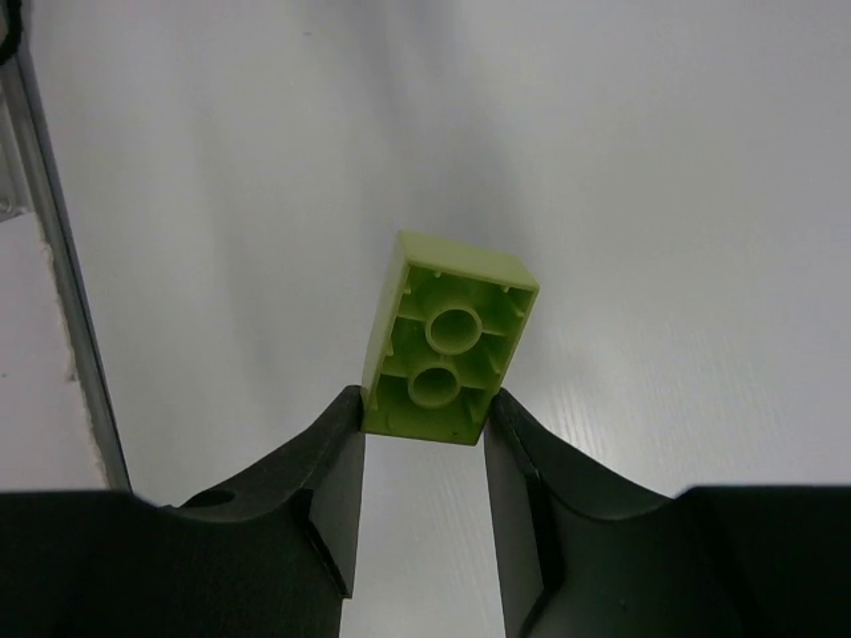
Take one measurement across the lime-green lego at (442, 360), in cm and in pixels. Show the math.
Actual size ≈ 5.0 cm
Endpoints: (423, 439), (471, 247)
Apparent size = √((471 − 423)² + (439 − 247)²) = 198 px
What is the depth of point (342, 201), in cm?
35.1
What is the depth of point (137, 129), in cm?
37.3
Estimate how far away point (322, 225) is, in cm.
35.3
